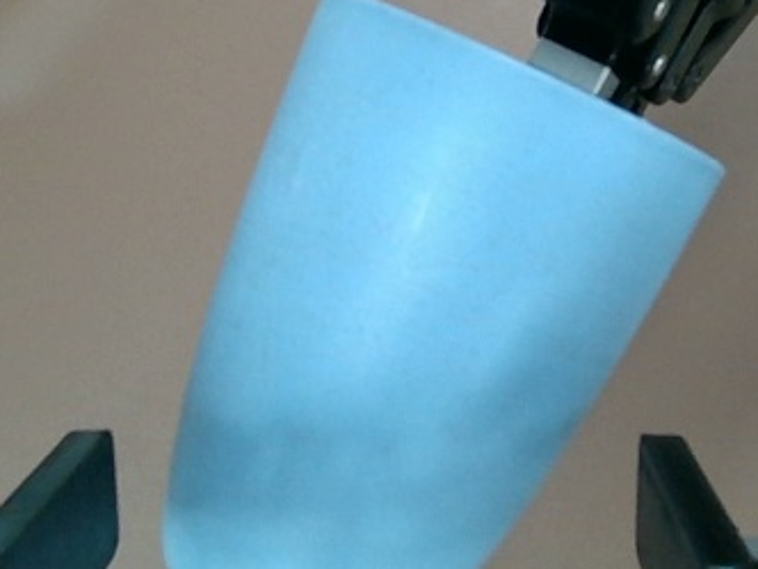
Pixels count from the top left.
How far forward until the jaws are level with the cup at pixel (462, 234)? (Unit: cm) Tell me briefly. Close to 1.5 centimetres.
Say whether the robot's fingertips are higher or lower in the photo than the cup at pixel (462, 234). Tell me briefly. The robot's fingertips are lower in the photo.
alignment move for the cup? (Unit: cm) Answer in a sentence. Go 1.6 centimetres to the right and 4.5 centimetres up.
